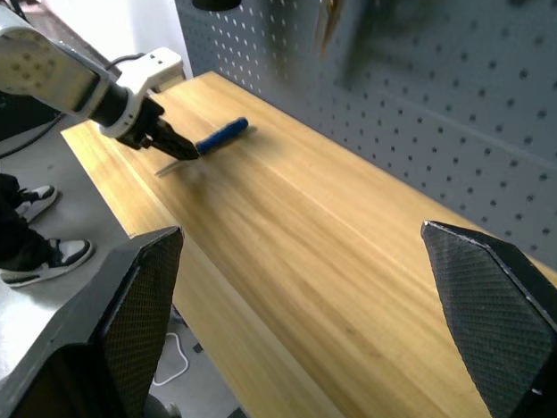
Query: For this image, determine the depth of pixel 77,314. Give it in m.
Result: It's roughly 0.061 meters from the lens.
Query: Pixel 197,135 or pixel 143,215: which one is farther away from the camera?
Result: That's pixel 197,135.
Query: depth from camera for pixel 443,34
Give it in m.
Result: I'd estimate 0.294 meters.
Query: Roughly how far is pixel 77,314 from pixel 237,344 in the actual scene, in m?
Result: 0.262 meters or so.
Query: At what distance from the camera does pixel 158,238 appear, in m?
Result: 0.085 meters or so.
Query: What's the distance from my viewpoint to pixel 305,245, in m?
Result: About 0.369 meters from the camera.
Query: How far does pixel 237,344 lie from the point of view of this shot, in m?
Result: About 0.304 meters from the camera.
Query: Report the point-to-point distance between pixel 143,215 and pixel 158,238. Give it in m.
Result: roughly 0.364 meters
